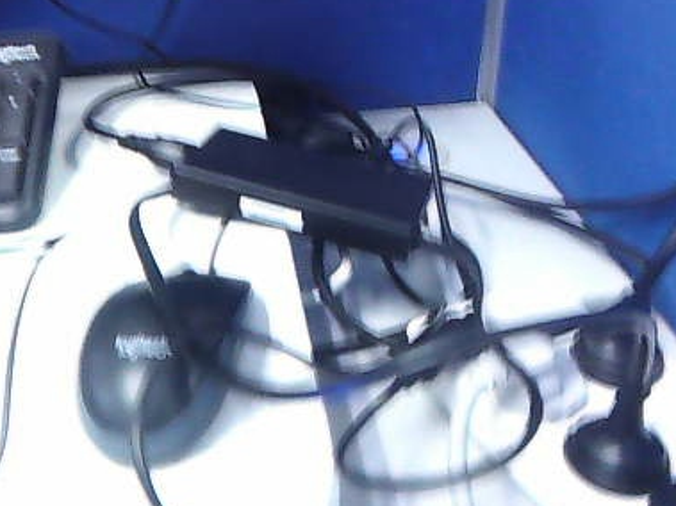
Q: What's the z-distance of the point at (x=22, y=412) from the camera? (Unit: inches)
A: 12.0
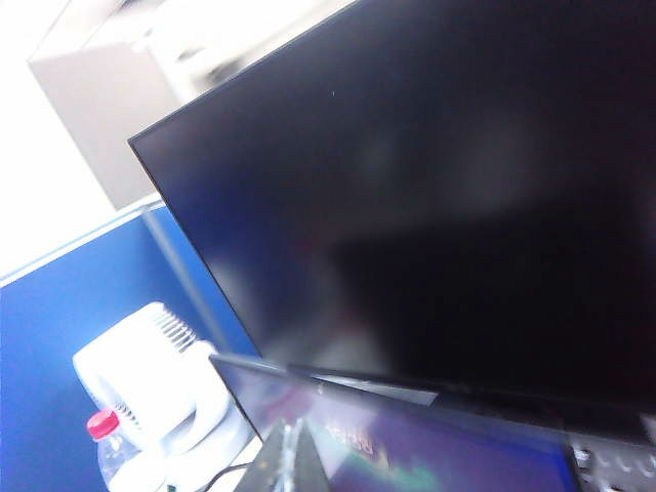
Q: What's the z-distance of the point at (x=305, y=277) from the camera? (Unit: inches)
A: 20.5
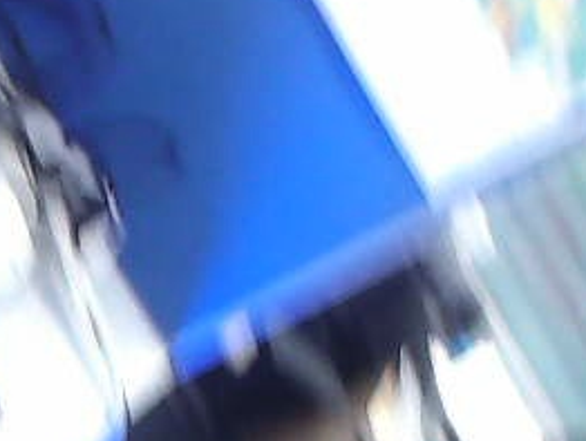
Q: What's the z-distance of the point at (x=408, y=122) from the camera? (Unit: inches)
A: 28.0
